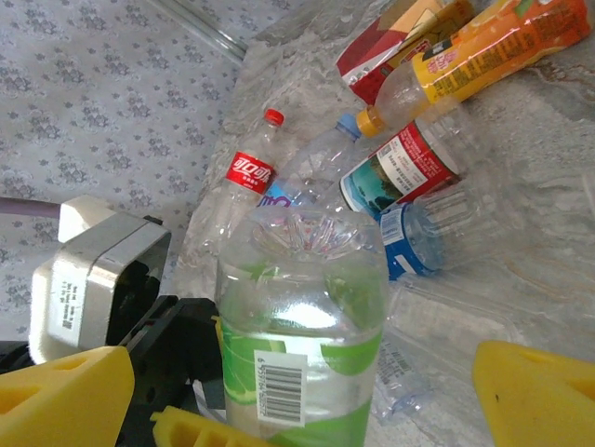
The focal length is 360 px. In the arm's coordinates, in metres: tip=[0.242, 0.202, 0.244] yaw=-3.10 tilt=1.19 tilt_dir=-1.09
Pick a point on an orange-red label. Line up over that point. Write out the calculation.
Orange-red label: at (513, 33)
Where the gripper would land: (569, 407)
Offset right in the image ~ 0.069 m (measured parallel to the ground, though from here the point appears left of the landing spot)
Offset up in the image ~ 0.252 m
Image right, in the arm's axes = (cos(yaw), sin(yaw)) = (cos(-3.10), sin(-3.10)) = (-0.999, -0.042)
Image up, in the arm's axes = (-sin(yaw), cos(yaw)) = (0.042, -0.999)
Move = offset right * image right + offset up * image up = 0.069 * (-0.999, -0.042) + 0.252 * (0.042, -0.999) = (-0.058, -0.255) m
New position = tip + move = (0.242, 0.202) + (-0.058, -0.255) = (0.184, -0.053) m
Distance to move = sqrt((-0.058)**2 + (-0.255)**2) = 0.262 m
Lined up already (within 0.02 m)? 0.262 >= 0.02, so no
